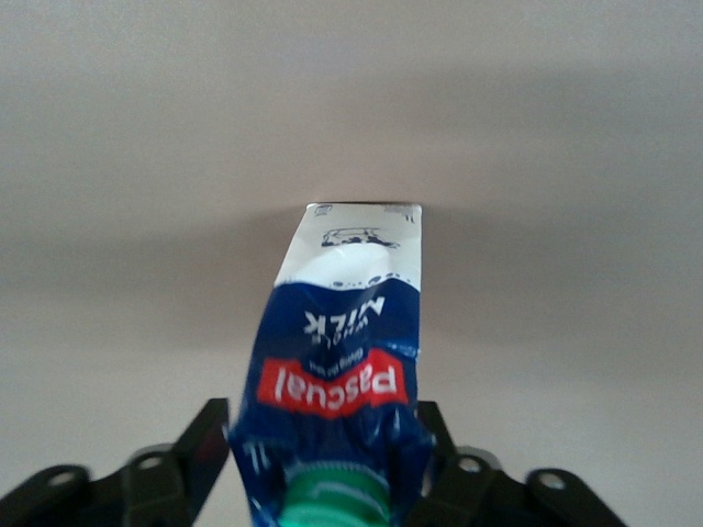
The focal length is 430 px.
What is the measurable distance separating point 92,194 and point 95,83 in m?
0.07

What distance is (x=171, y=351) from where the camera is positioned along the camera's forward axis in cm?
33.5

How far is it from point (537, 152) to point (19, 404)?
17.91 inches

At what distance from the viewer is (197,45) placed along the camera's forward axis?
22.9 cm

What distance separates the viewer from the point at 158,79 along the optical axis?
237 millimetres

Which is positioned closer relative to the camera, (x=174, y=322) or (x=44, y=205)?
(x=44, y=205)

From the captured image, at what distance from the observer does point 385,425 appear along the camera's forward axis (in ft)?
0.41

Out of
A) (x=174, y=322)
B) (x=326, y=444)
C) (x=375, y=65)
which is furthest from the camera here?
(x=174, y=322)

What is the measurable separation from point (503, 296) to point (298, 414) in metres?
0.22

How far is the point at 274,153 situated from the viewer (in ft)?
0.85

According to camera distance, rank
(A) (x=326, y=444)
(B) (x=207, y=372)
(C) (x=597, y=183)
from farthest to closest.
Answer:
(B) (x=207, y=372) → (C) (x=597, y=183) → (A) (x=326, y=444)

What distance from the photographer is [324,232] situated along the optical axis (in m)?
0.22

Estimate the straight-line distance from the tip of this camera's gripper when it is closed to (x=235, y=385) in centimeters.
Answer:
21.3

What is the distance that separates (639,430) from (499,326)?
0.640 feet

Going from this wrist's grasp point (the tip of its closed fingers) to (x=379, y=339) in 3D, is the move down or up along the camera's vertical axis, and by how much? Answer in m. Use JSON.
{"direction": "up", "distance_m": 0.034}

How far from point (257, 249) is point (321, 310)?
136 millimetres

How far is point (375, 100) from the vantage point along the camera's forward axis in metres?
0.24

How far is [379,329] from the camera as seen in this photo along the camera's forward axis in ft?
0.49

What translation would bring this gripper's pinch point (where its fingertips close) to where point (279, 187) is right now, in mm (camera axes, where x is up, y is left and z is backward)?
(109, 36, -105)

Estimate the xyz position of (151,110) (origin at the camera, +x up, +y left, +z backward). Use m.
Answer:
(0.090, 0.118, -0.245)

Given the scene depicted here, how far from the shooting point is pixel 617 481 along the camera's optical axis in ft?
1.40

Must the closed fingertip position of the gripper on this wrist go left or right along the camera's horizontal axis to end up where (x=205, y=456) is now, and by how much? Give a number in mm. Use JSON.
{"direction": "left", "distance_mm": 35}

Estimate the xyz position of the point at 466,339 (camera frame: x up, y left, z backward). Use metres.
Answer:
(-0.058, -0.087, -0.332)

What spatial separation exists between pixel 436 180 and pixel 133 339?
25.7cm

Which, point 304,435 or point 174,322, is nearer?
point 304,435

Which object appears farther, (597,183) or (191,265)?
(191,265)

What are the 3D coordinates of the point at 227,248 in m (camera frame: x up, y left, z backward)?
(0.011, 0.086, -0.290)
